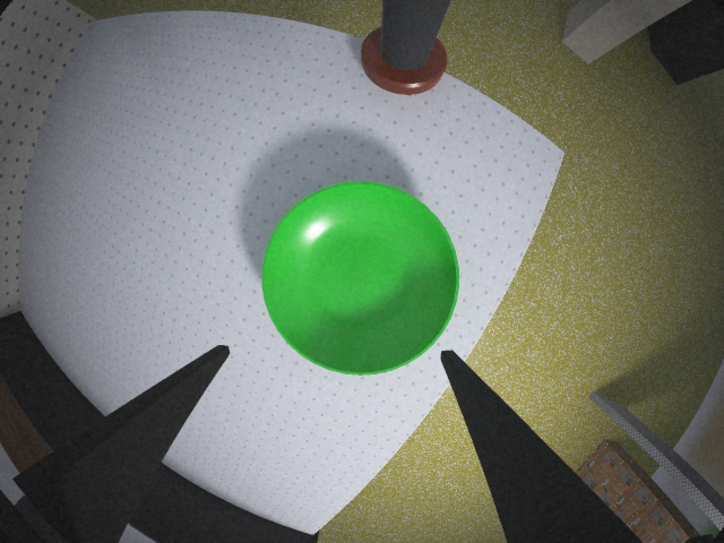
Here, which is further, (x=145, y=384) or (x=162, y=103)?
(x=145, y=384)

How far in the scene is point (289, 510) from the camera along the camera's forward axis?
351 mm

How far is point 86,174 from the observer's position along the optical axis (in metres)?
0.261

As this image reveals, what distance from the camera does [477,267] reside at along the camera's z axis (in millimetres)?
270

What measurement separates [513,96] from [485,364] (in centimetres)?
111.8

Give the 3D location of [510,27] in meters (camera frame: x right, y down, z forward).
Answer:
(0.678, -1.111, 0.771)

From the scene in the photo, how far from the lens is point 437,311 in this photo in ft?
0.828

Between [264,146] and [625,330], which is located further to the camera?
[625,330]

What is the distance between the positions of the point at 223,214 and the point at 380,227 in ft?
0.555

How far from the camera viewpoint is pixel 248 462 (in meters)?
0.329

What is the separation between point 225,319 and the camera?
0.288 m

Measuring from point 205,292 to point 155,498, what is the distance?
0.428m

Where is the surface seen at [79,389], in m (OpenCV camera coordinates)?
(-0.626, 0.262, 0.337)

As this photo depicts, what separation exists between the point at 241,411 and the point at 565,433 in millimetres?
1745

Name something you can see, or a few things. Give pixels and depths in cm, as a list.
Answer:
- bowl (360, 277): 27.1 cm

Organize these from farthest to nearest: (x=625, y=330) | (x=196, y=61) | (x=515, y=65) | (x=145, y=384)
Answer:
(x=625, y=330), (x=515, y=65), (x=145, y=384), (x=196, y=61)

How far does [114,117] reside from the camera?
24.6 cm

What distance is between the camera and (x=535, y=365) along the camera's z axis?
3.375 feet
